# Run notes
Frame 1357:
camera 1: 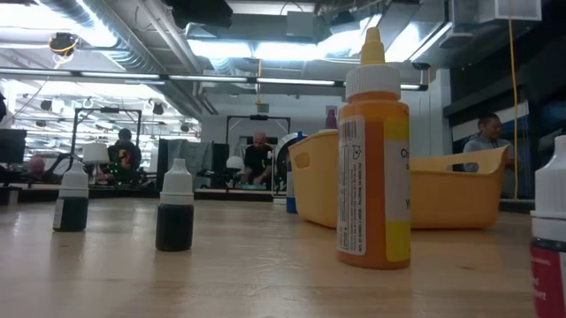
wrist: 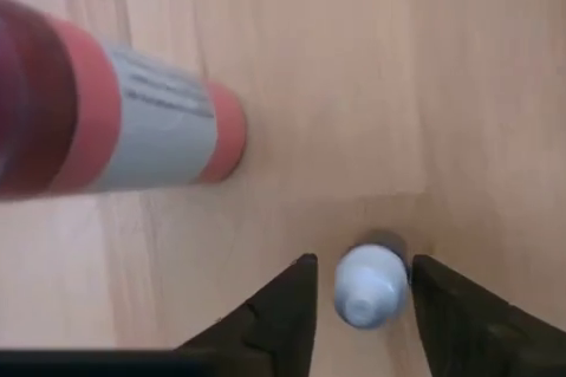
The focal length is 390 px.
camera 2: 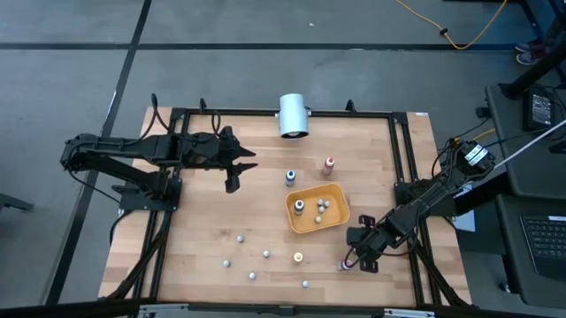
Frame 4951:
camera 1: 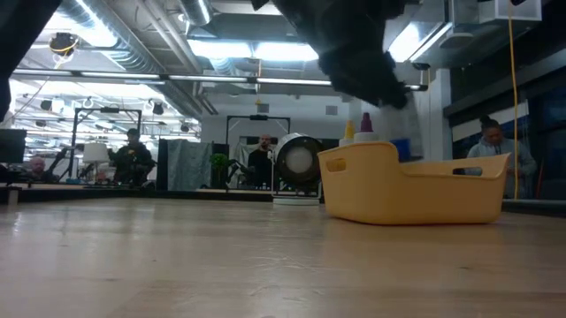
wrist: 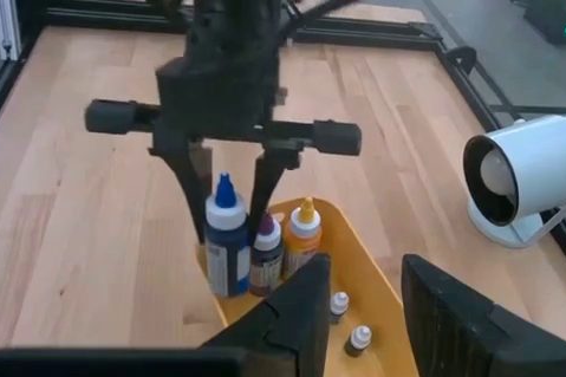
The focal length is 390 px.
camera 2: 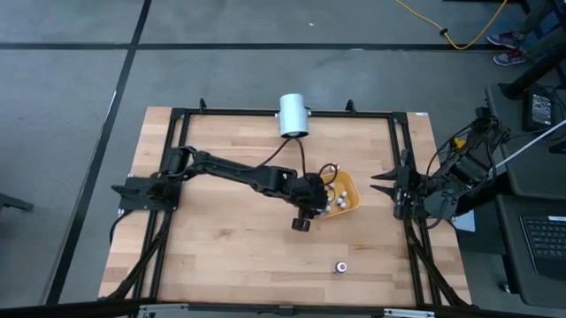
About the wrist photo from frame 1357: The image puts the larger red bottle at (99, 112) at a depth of 74 millimeters.
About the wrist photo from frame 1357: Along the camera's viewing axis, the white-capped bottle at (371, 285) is 87 millimeters out.
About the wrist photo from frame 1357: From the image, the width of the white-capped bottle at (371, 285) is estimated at 18 millimeters.
